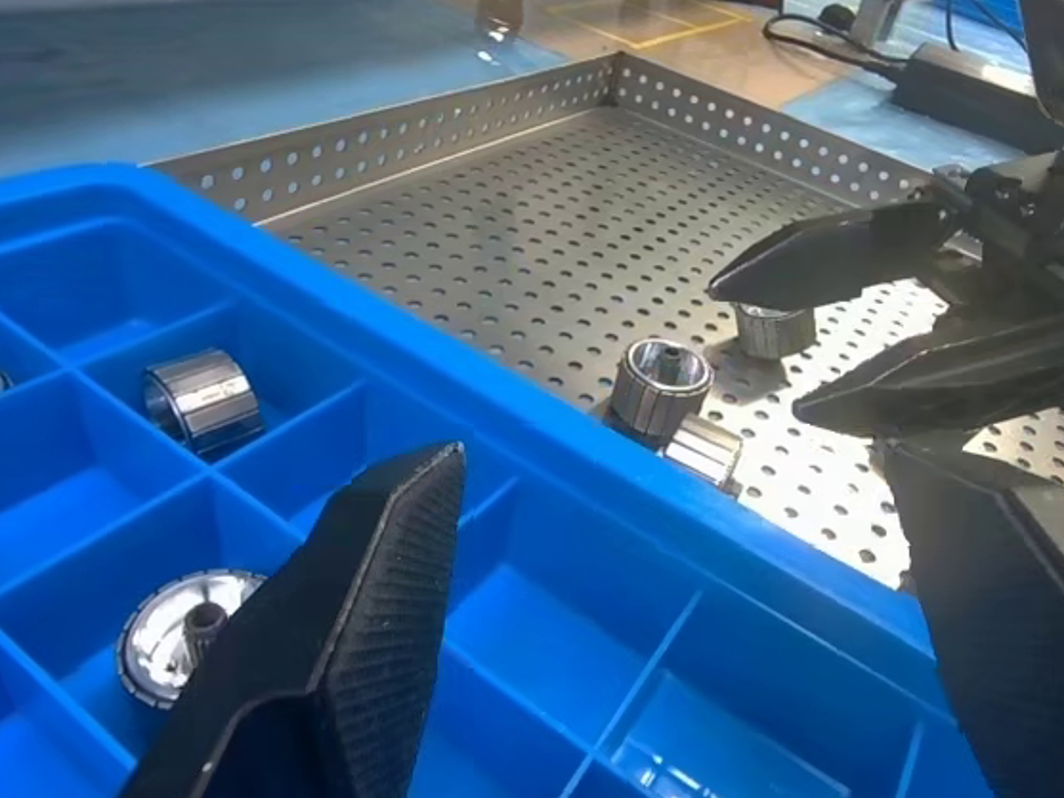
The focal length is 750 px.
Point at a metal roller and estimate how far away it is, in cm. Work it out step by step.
Position in the image: (665, 378)
Endpoints: (619, 369), (697, 408)
Span in pixels = sqrt((697 - 619)^2 + (408 - 369)^2) = 87 px
Actual span: about 3.3 cm
Depth = focal length * actual span / span in pixels = 750 * 3.3 / 87 = 28.4 cm
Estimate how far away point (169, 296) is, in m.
0.248
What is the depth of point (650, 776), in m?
0.182
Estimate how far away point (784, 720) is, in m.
0.189
